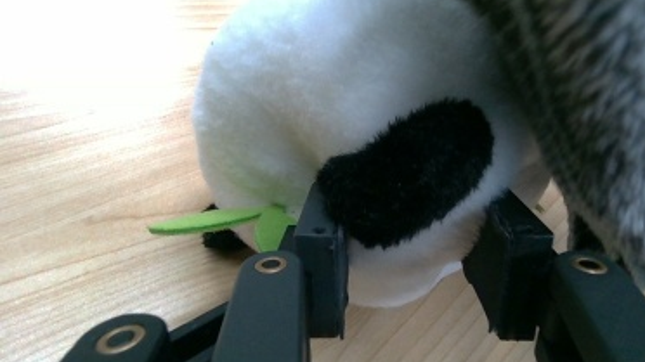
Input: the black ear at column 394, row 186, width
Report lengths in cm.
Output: 2.7cm
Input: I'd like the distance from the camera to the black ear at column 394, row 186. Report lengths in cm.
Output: 9.8cm
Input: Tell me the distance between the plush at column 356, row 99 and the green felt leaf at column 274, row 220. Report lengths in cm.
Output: 4.5cm
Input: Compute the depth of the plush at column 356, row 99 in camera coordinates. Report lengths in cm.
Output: 9.7cm
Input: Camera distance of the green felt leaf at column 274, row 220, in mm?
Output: 115mm
